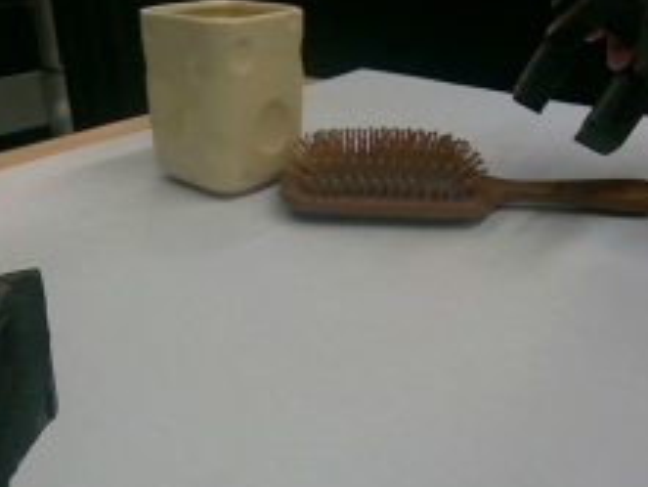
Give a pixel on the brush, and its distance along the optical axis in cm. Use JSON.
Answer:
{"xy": [447, 183], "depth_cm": 36.6}

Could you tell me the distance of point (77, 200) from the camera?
0.402 m

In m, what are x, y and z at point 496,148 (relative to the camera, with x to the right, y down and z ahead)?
(0.139, -0.077, 0.522)

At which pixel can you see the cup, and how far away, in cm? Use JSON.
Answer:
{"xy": [218, 95], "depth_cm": 37.8}

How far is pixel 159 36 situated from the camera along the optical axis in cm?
38.6

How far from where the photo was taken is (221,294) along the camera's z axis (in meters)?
0.303

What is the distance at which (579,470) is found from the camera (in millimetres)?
209

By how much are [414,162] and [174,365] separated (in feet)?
0.639

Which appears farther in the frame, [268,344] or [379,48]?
[379,48]

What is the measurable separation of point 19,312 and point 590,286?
0.977 ft

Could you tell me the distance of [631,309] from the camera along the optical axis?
0.305 m

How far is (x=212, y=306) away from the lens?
0.294 metres

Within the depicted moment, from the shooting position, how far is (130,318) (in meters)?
0.283

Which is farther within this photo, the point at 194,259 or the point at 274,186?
the point at 274,186

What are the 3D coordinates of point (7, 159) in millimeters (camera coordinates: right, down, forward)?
(-267, -70, 527)

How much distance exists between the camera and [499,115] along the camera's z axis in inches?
23.99

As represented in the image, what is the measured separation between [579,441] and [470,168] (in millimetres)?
193

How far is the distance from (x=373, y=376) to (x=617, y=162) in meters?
0.346

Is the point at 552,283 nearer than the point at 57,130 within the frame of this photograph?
Yes
